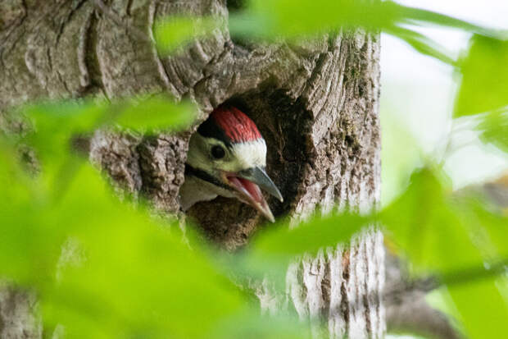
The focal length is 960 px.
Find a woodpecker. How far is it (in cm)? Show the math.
Pixel: (228, 162)
Edges: (213, 111), (270, 221)
Span in the image = √((270 − 213)² + (221 − 111)²) = 124 px
Physical span ≈ 5.4 cm
Distance from the camera = focal length × physical span ÷ span in the image = 960 × 5.4 ÷ 124 = 41.8 cm
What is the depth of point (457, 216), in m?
0.213
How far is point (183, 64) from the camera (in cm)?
32.1
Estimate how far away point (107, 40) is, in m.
0.310
